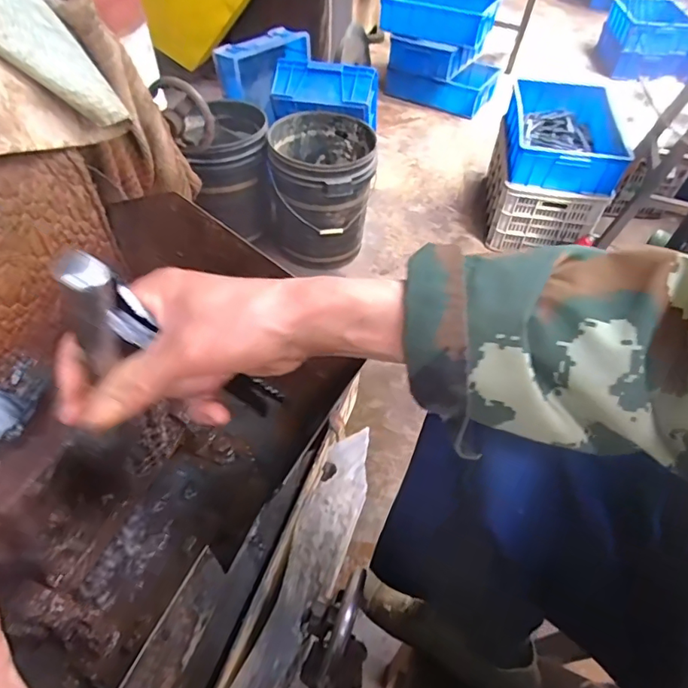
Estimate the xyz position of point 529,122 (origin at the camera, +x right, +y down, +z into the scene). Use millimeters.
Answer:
(758, -908, 2048)

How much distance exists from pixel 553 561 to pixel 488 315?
20.6 centimetres

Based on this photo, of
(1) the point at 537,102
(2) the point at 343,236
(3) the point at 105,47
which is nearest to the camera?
(3) the point at 105,47

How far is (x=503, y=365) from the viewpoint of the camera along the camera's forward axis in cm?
27.7

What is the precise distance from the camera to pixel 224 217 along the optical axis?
6.115 feet

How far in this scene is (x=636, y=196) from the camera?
6.656 ft

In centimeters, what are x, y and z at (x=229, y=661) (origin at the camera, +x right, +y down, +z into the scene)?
(-8.9, 24.6, 38.6)

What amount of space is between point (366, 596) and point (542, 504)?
45.0 centimetres

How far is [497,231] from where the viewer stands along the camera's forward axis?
2.00m

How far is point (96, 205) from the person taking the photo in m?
0.51

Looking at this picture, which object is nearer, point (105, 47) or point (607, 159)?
point (105, 47)

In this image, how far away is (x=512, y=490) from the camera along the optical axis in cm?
36.8

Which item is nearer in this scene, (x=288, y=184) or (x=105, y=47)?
(x=105, y=47)

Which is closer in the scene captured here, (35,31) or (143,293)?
(143,293)

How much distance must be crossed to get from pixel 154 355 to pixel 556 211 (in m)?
1.91

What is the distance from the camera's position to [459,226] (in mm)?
2152

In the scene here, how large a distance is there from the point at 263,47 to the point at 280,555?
2.14 meters

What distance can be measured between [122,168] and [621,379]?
57.1 cm

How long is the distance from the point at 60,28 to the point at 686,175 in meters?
2.35

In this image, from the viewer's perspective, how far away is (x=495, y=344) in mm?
275

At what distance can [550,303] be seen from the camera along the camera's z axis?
28.4 cm

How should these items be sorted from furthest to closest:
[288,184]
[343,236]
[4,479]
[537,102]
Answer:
[537,102]
[343,236]
[288,184]
[4,479]

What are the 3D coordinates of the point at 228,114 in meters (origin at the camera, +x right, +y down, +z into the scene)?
(-0.451, -0.894, 1.925)
